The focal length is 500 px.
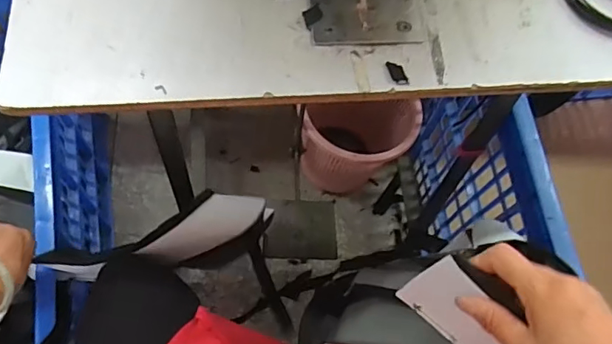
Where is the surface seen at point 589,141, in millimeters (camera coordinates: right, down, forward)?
(626, -68, 1151)

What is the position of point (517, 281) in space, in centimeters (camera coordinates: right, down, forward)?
(14.5, 7.6, 35.2)

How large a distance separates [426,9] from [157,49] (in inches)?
9.23

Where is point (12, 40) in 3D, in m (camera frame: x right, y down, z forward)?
(-0.241, -0.107, 0.399)

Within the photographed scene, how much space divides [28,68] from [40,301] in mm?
314

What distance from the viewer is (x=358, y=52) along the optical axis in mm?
423

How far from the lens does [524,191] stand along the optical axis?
0.64m

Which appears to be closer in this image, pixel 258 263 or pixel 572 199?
pixel 258 263

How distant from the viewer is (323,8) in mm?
436

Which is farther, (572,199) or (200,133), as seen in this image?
(572,199)

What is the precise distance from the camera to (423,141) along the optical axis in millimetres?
991

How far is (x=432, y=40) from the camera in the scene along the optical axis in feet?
1.42

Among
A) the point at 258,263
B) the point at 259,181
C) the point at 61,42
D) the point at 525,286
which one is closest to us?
the point at 525,286

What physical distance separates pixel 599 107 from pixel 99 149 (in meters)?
1.12

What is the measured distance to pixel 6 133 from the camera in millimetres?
890

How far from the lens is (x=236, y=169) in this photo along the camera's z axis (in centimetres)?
111.8

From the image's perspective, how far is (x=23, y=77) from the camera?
0.38 metres

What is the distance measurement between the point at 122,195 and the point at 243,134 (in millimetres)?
295

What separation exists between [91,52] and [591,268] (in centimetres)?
118.9

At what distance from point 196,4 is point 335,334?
0.39 meters

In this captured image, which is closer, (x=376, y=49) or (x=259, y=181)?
(x=376, y=49)

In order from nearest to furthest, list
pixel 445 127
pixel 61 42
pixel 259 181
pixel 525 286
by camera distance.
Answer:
pixel 525 286 → pixel 61 42 → pixel 445 127 → pixel 259 181

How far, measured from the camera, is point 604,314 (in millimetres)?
328
